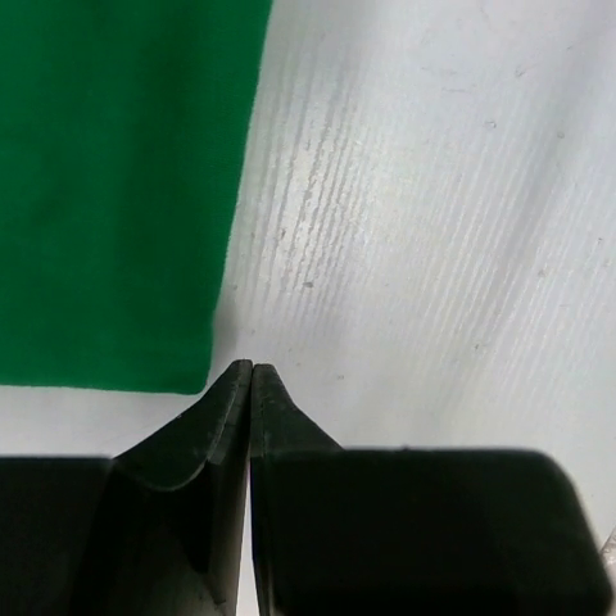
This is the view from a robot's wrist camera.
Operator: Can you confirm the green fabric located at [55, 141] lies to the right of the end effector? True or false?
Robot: False.
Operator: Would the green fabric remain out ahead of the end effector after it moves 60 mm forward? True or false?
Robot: False.
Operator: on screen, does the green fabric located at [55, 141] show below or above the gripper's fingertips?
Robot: Above.
